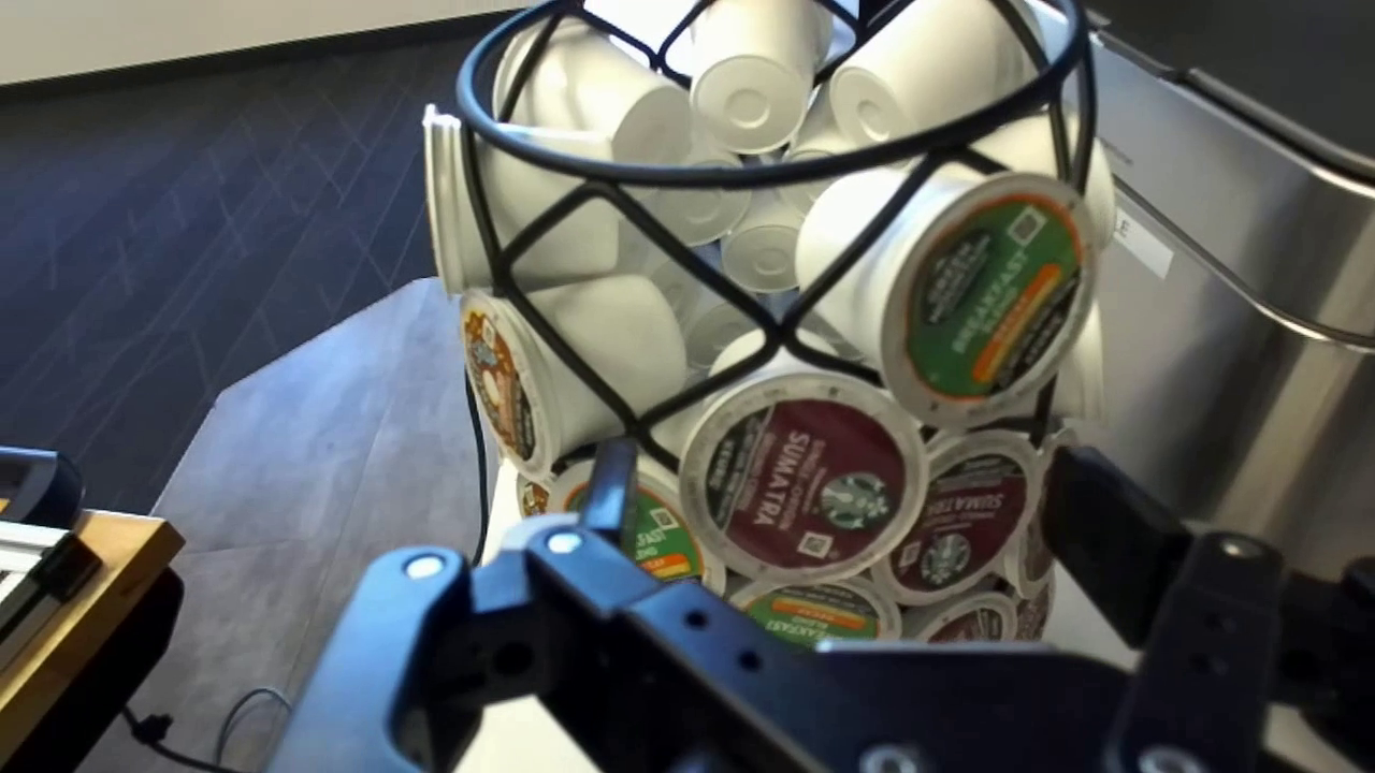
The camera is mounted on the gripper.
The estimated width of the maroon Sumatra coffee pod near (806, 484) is 51 mm.
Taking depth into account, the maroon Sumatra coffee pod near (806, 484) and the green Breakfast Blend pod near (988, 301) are 51 mm apart.
